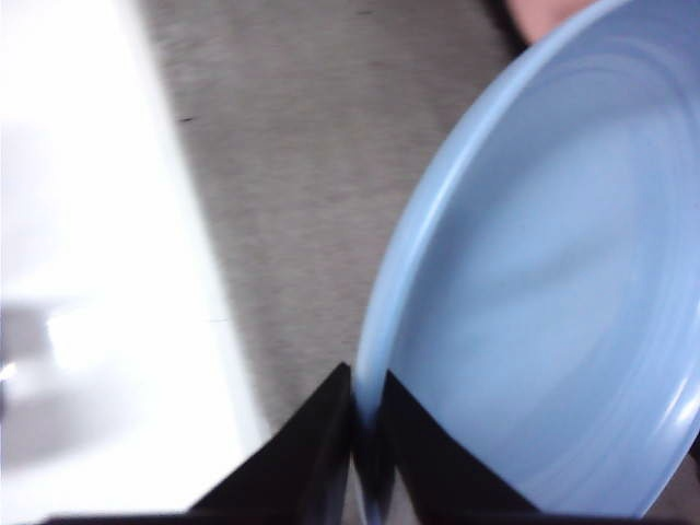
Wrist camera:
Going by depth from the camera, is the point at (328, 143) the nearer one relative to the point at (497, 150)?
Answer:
no
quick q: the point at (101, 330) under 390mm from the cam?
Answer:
yes
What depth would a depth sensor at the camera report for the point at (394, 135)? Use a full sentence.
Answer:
The image puts the point at (394, 135) at a depth of 341mm.
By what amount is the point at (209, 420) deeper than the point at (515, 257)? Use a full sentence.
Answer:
Taking the point at (515, 257) as the reference, the point at (209, 420) is farther away by 100mm.
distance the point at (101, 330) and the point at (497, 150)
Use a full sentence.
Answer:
The actual distance between the point at (101, 330) and the point at (497, 150) is close to 228mm.
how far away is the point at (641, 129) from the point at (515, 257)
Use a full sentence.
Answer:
The distance of the point at (515, 257) from the point at (641, 129) is about 64mm.
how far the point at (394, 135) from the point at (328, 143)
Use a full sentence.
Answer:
The point at (394, 135) and the point at (328, 143) are 47mm apart.
